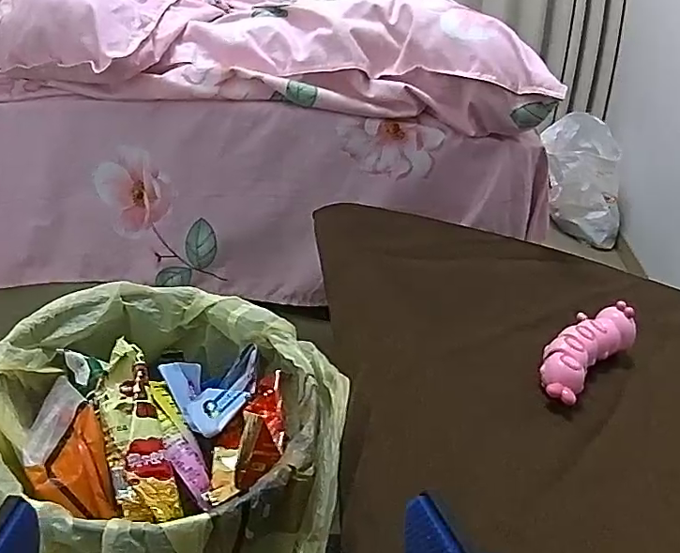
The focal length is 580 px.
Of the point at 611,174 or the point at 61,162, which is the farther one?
the point at 611,174

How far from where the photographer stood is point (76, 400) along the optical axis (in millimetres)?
328

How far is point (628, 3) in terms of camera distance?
1951mm

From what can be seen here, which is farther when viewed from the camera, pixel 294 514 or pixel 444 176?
pixel 444 176

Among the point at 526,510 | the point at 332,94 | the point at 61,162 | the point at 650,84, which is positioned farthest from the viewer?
the point at 650,84

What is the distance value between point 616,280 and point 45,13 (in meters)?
0.694

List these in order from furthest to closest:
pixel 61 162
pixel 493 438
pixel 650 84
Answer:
pixel 650 84
pixel 61 162
pixel 493 438

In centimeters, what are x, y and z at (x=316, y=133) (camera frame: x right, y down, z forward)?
(-2.2, -15.9, 63.0)

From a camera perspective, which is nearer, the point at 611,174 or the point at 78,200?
the point at 78,200

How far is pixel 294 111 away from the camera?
0.621m

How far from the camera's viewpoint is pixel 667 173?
5.371ft

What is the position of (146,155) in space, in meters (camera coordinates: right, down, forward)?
(-0.227, -0.151, 0.660)

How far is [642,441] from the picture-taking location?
1.127ft

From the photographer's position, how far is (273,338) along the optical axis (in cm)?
37.9

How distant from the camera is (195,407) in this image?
1.167 ft

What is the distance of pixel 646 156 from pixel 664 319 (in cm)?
155.2

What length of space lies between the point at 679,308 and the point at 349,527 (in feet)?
1.641

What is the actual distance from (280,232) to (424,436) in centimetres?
43.1

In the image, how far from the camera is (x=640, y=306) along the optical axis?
53.7 cm

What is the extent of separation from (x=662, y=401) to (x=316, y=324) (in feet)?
1.496

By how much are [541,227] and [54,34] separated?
622mm

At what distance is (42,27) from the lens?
1.832 ft

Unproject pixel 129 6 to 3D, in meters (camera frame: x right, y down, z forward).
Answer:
(-0.230, -0.332, 0.604)
